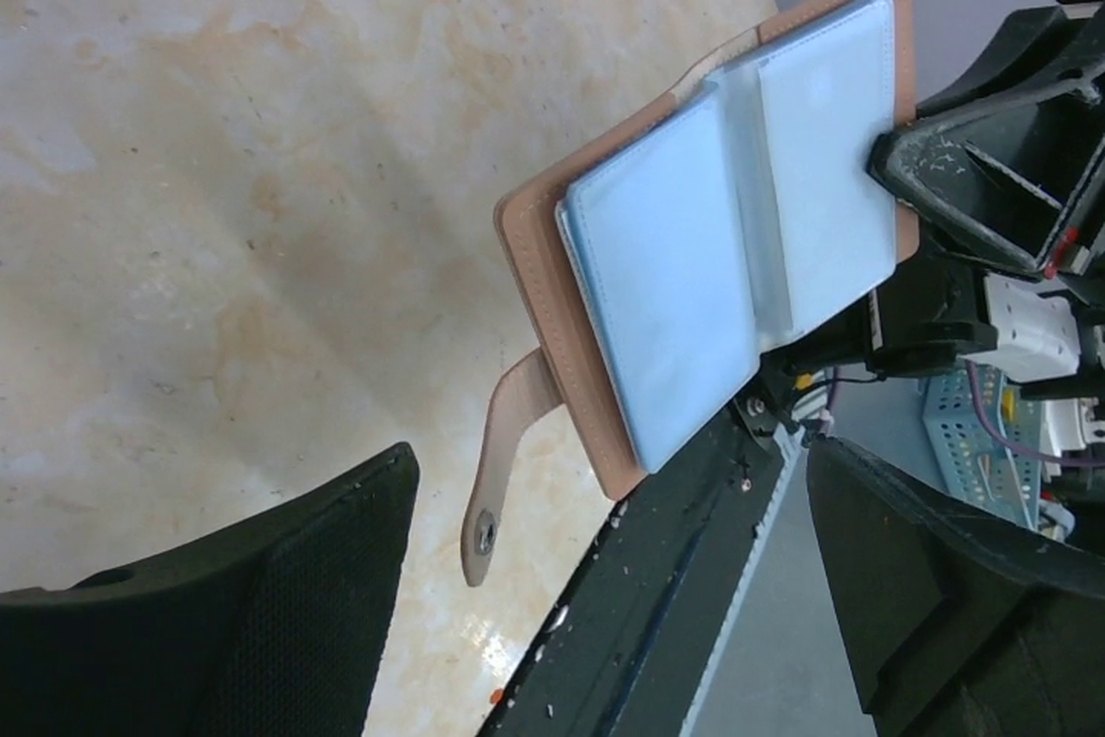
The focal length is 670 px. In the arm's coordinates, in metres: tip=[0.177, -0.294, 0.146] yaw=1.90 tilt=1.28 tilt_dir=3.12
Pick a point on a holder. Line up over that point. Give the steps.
Holder: pixel (729, 247)
Spot straight below the gripper: (337, 481)
Gap right in the image ≈ 0.039 m
Gap up in the image ≈ 0.062 m
Image right, in the arm's axes = (cos(yaw), sin(yaw)) = (cos(1.90), sin(1.90)) = (-0.323, 0.946)
Image up, in the arm's axes = (-sin(yaw), cos(yaw)) = (-0.946, -0.323)
Move = gap right × image right + gap up × image up = 0.039 × (-0.323, 0.946) + 0.062 × (-0.946, -0.323) = (-0.071, 0.017) m
New position = tip + move = (0.177, -0.294) + (-0.071, 0.017) = (0.106, -0.277) m
Length of the move = √((-0.071)² + 0.017²) = 0.073 m
Lined up before the move (within 0.02 m)? 0.073 ≥ 0.02, so no
